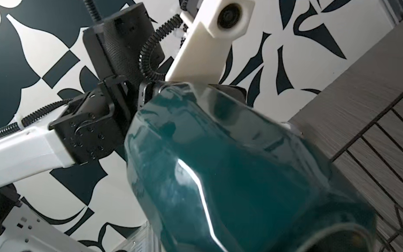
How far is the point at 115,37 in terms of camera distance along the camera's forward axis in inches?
10.24

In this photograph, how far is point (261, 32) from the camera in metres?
0.71

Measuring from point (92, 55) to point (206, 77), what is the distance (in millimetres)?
117

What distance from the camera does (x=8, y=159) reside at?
0.33m

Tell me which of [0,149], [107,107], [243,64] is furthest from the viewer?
[243,64]

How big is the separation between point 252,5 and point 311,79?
0.62 metres

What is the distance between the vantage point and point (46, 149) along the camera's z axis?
1.020 feet

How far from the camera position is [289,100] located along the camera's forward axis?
2.598 ft

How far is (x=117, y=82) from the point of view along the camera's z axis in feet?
0.89

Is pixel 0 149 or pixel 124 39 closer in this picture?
pixel 124 39

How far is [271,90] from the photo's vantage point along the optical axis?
77.2cm

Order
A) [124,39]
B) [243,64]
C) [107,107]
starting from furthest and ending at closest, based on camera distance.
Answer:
[243,64] → [107,107] → [124,39]

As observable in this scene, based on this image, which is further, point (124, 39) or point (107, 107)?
point (107, 107)

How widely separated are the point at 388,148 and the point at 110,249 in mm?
738

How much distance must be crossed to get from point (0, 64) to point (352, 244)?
0.76 metres

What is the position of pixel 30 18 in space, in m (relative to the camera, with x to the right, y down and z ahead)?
(-0.384, -0.225, 0.600)

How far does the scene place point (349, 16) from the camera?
734mm

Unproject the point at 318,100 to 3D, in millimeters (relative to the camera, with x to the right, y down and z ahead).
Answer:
(266, -59, 698)

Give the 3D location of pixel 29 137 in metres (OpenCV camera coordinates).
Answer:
(-0.194, 0.012, 0.313)

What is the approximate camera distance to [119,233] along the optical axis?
0.85 meters

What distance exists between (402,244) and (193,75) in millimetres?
351

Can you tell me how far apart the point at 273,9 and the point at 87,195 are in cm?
66.0
